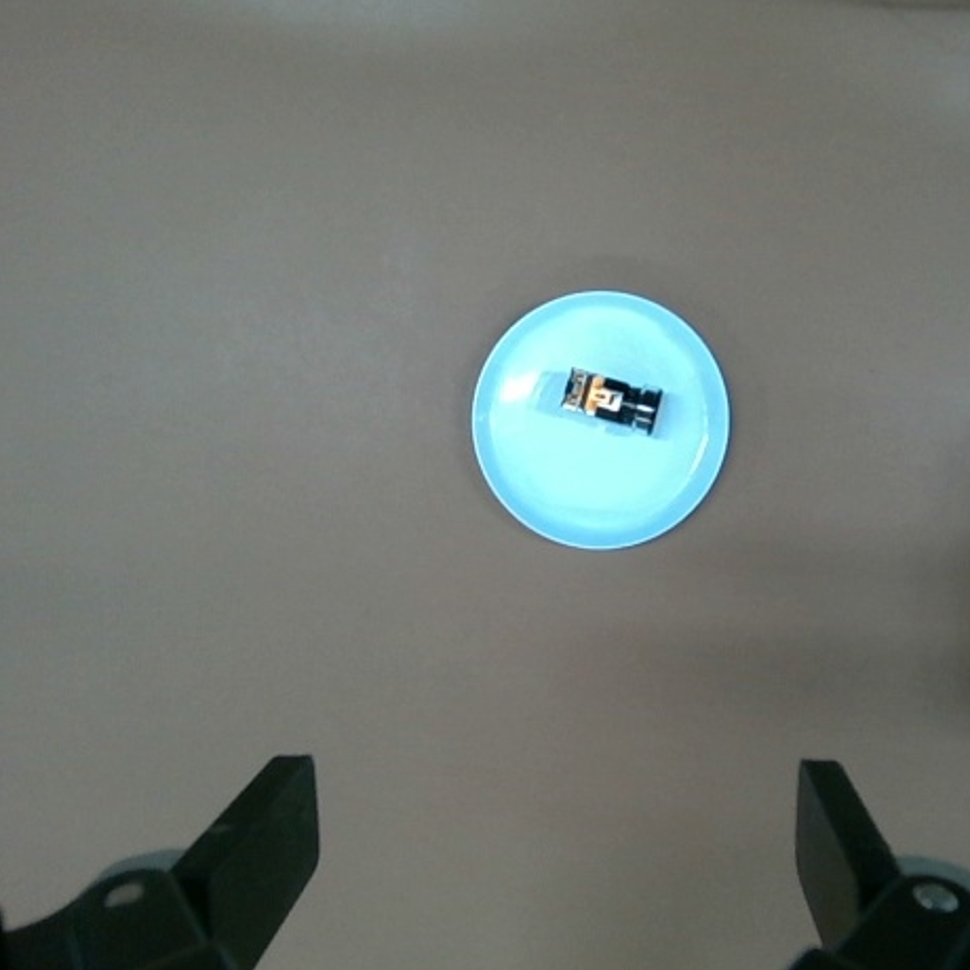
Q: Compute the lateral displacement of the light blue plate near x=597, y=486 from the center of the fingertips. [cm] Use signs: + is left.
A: -0.2
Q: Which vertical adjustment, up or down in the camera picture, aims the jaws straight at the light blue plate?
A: up
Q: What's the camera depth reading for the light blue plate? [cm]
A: 60.6
